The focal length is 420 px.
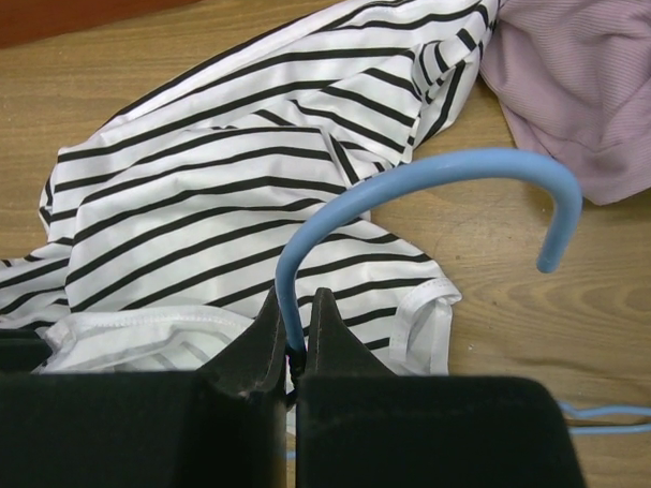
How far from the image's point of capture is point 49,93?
1.101 ft

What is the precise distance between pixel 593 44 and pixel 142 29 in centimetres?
30.8

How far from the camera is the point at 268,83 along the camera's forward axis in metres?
0.279

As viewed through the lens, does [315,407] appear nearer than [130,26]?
Yes

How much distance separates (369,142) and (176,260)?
0.145m

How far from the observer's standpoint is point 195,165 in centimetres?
24.4

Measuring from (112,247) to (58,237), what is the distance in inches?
2.29

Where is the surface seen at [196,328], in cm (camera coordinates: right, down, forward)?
(-8.1, 5.3, 26.4)

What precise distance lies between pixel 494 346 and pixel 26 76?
0.413 m

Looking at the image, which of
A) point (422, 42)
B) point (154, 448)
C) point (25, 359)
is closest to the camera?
point (154, 448)

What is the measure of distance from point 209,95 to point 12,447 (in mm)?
282

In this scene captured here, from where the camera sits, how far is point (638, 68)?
19.3 centimetres

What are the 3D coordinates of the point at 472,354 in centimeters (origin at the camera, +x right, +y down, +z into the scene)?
(9.1, 6.8, 26.1)

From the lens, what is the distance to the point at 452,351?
263 millimetres

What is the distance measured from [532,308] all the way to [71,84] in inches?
14.89

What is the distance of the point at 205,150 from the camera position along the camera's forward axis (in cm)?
24.4

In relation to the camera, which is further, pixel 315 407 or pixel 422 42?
pixel 422 42

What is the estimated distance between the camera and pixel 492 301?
0.856 feet

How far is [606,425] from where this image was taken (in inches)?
9.61

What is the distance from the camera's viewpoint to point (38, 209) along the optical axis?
328mm

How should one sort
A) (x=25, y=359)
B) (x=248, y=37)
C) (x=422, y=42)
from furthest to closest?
(x=248, y=37), (x=422, y=42), (x=25, y=359)

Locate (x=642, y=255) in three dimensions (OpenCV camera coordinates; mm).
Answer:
(188, 7, 248)

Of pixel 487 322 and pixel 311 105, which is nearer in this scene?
pixel 487 322
